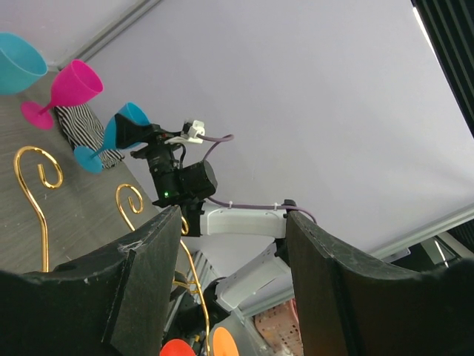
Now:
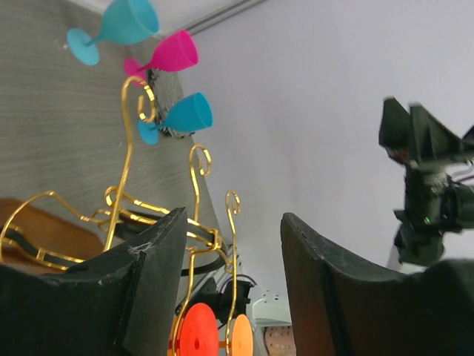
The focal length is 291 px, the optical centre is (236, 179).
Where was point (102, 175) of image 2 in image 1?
[35, 236]
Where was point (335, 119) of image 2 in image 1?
[255, 106]
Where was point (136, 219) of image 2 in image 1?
hidden
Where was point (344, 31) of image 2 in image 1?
[238, 21]
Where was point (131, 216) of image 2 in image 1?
hidden
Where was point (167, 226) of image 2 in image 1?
on the gripper
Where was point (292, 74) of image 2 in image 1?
[203, 73]
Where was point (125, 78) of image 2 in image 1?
[29, 126]
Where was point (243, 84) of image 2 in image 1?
[158, 95]
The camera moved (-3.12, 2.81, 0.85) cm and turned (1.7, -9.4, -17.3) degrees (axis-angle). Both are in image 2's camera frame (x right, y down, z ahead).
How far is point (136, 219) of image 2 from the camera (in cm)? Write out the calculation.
Match in image 1: hidden, so can't triangulate
Depth by eye: about 25.5 cm
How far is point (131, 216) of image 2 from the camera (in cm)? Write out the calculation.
Match in image 1: hidden, so can't triangulate
Depth by eye: about 25.1 cm
